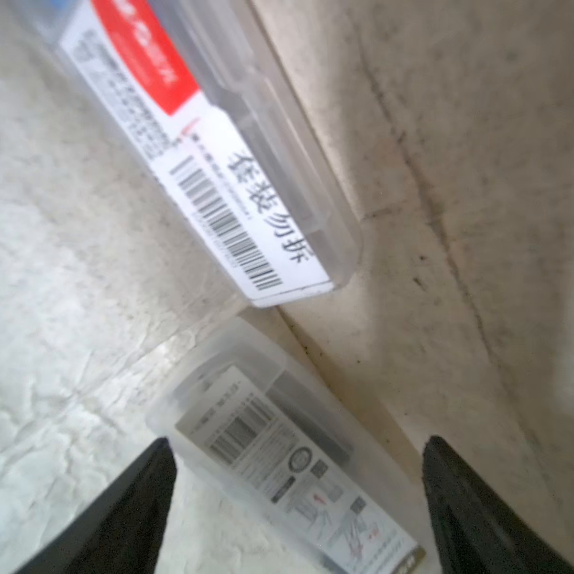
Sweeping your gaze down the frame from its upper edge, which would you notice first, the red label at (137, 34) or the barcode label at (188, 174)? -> the red label
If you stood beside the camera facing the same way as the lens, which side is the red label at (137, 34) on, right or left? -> left
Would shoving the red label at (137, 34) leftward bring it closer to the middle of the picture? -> no
